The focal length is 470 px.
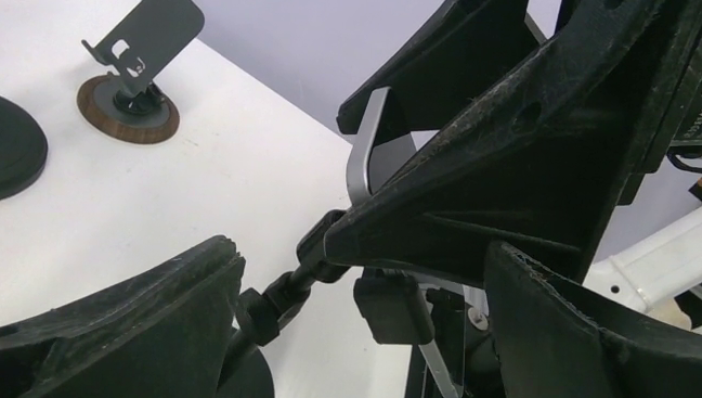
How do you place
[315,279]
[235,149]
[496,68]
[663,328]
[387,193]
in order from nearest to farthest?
1. [663,328]
2. [387,193]
3. [496,68]
4. [315,279]
5. [235,149]

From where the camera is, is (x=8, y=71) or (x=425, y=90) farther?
(x=8, y=71)

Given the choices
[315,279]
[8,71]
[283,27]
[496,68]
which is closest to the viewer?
[496,68]

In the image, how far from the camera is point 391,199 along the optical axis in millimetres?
142

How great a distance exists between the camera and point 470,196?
5.31 inches

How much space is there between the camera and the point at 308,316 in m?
0.438

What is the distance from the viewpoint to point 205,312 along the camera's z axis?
121mm

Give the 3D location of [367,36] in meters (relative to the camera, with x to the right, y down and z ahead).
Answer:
(0.023, -0.218, 0.627)

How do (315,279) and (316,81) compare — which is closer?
(315,279)

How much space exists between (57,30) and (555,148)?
55.1cm

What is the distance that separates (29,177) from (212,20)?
375 mm

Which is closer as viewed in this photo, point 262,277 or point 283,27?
point 262,277

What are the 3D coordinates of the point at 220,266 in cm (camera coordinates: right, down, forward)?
(-3.6, 1.8, 13.1)

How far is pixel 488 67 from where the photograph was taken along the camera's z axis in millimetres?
196

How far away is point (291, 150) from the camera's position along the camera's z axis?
23.17 inches

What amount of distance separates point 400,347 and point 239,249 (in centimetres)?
18.6

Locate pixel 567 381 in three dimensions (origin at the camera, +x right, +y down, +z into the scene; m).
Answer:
(0.038, 0.032, 0.080)

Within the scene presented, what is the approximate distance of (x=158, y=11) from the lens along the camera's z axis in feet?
1.402

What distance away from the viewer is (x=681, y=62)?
93mm

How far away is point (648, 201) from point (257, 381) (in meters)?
0.616

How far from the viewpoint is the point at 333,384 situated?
403mm

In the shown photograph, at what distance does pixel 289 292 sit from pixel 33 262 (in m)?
0.222
